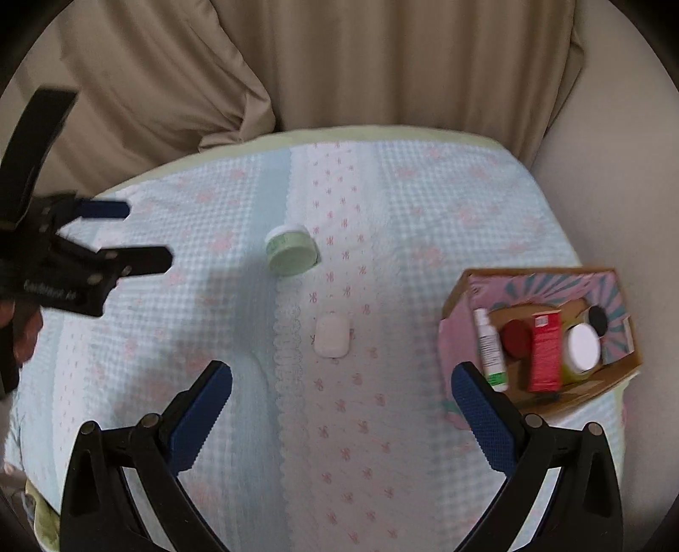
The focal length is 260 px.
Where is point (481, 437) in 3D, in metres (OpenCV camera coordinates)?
(0.050, 0.054, 0.072)

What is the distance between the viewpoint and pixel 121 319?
34.7cm

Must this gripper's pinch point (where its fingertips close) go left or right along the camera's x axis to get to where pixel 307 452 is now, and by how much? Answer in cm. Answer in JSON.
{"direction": "left", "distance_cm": 4.0}

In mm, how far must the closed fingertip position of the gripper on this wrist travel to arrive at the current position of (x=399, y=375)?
195

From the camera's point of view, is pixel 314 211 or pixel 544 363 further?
pixel 314 211

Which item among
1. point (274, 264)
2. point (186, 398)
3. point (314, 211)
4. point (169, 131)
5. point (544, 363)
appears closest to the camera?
point (186, 398)

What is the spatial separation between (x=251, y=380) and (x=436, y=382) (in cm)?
23.1

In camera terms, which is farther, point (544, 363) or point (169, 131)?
point (169, 131)

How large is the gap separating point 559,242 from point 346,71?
634 millimetres

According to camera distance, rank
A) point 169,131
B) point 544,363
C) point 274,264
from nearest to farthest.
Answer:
point 544,363
point 274,264
point 169,131

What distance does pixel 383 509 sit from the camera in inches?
8.47

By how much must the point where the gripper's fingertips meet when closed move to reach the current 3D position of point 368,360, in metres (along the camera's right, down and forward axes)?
(0.033, 0.053, 0.180)

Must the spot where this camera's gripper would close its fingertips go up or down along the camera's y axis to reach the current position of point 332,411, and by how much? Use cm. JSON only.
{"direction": "down", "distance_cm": 10.9}

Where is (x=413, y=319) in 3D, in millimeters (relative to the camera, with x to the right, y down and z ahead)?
(95, 42, 331)

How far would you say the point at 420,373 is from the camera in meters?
0.296

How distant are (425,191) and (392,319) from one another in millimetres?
262

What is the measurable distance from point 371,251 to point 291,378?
21.4 cm

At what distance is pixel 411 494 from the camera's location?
0.222 metres

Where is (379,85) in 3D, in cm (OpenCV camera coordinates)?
(9.9, -51.9, 52.3)

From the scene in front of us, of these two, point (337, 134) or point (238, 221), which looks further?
point (337, 134)

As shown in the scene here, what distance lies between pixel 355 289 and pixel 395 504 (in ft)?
0.938

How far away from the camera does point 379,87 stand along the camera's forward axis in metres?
0.527

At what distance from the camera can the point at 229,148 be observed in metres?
0.570

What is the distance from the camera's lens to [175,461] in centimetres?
5.4

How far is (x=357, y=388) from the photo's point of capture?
29.4 cm

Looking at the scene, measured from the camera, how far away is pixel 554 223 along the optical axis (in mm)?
400

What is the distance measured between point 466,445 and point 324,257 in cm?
32.4
